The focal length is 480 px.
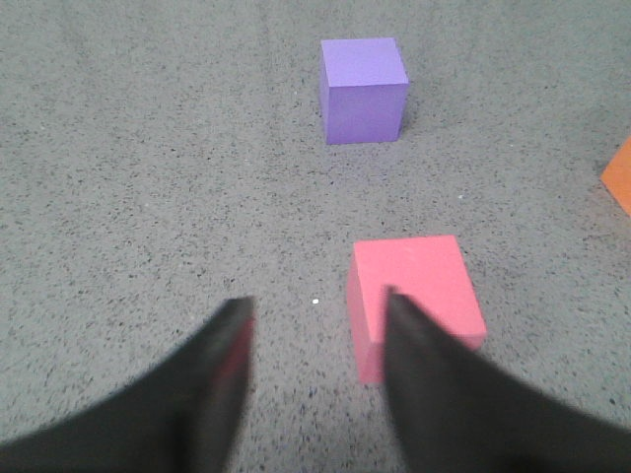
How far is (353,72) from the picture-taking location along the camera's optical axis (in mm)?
372

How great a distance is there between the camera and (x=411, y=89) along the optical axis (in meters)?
0.456

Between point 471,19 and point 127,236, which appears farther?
point 471,19

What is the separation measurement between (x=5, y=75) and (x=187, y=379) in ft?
1.631

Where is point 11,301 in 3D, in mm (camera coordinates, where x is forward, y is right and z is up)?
(317, -198, -56)

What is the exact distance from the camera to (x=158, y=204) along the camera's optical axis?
368 mm

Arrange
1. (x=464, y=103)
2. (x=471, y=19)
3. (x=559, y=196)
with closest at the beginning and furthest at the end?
(x=559, y=196)
(x=464, y=103)
(x=471, y=19)

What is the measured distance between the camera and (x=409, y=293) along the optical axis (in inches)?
10.10

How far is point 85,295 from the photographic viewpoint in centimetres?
32.0

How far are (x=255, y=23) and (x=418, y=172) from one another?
10.39 inches

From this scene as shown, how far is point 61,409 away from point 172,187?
170 mm

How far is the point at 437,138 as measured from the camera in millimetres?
416

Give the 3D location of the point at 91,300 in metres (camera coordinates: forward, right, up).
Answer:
(0.318, -0.147, -0.056)

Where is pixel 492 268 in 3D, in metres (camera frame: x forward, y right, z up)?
(0.337, 0.122, -0.037)

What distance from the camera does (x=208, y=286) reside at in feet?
1.067

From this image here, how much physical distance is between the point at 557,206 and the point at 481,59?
189mm

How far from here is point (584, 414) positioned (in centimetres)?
6.9

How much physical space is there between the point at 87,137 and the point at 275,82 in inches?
6.84

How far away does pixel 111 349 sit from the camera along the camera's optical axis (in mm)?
298

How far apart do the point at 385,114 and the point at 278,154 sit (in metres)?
0.093

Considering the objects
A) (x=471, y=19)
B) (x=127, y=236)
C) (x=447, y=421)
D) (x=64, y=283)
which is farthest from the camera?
(x=471, y=19)

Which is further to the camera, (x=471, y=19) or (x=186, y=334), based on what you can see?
(x=471, y=19)
